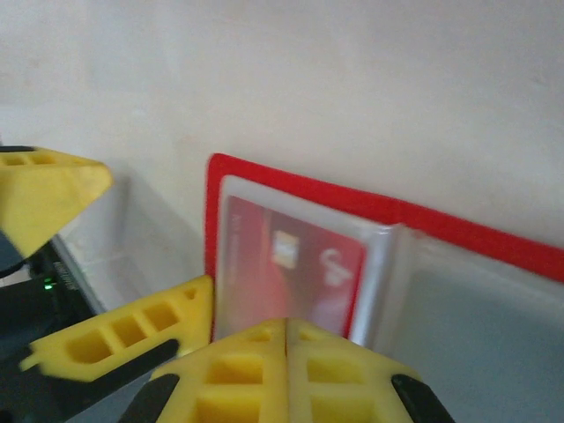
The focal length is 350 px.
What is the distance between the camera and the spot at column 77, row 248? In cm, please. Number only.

29.8

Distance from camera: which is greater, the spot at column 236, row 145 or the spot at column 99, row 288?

spot at column 99, row 288

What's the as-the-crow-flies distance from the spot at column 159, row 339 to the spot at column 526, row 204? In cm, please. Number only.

10.4

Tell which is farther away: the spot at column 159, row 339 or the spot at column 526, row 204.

spot at column 159, row 339

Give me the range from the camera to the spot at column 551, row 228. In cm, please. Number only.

7.2

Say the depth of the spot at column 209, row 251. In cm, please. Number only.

14.5

